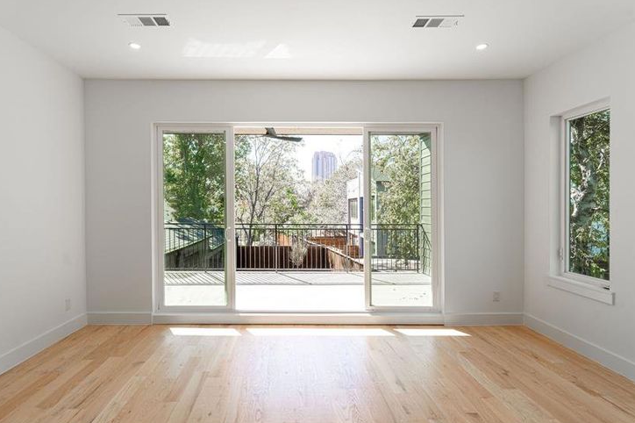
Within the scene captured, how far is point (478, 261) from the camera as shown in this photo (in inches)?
201

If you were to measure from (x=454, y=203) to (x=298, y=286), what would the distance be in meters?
3.26

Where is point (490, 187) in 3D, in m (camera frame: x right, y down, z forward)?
(1.88, -0.26, 5.12)

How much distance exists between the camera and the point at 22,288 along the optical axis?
3.70m

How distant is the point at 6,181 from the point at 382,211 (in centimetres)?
358

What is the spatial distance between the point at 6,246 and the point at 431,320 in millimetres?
4111

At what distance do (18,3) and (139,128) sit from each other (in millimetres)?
1912

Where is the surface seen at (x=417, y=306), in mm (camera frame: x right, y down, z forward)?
(1123, 1073, 5185)

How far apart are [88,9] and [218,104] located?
189 cm

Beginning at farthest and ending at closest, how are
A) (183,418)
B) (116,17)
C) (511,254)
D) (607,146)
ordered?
(511,254), (607,146), (116,17), (183,418)

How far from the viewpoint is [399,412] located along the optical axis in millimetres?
2753

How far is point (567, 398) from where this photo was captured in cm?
301

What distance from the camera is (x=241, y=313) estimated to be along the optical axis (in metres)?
5.01

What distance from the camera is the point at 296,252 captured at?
8.74 m

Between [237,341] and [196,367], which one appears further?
[237,341]

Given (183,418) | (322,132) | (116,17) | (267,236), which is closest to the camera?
(183,418)

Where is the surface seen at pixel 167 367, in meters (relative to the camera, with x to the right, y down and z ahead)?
(-1.18, 1.23, 3.53)

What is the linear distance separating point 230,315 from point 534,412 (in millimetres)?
3154

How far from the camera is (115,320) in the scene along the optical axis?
489 centimetres

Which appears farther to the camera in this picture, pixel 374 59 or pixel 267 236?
pixel 267 236

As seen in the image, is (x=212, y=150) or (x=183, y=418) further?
(x=212, y=150)

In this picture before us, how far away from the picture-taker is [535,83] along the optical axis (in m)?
4.90

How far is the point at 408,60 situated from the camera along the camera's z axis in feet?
14.4
